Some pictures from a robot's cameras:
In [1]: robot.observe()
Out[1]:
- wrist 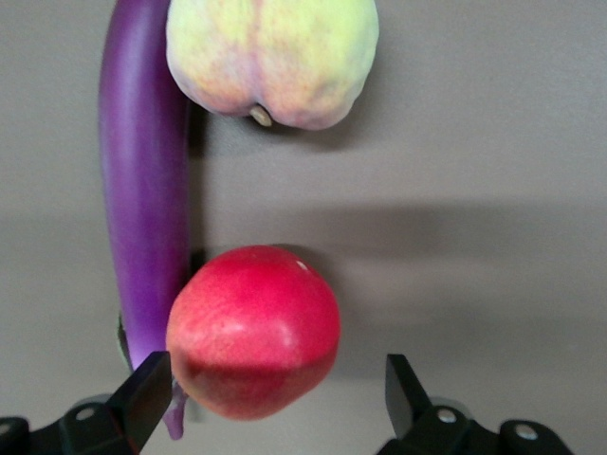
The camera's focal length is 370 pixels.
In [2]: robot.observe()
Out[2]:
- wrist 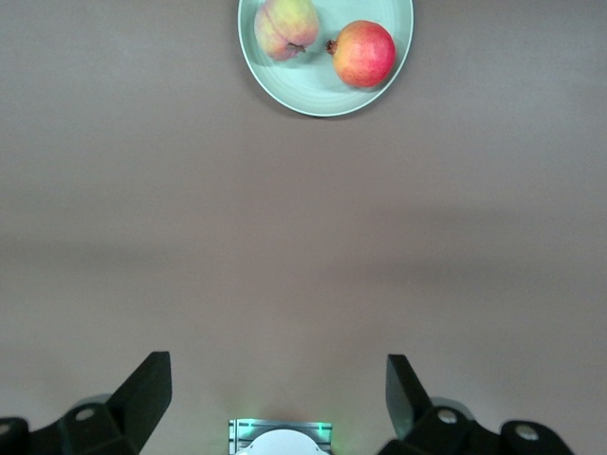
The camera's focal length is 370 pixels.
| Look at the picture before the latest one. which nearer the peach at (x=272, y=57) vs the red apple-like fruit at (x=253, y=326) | peach |
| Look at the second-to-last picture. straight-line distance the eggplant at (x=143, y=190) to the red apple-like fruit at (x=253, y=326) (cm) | 8.1 |
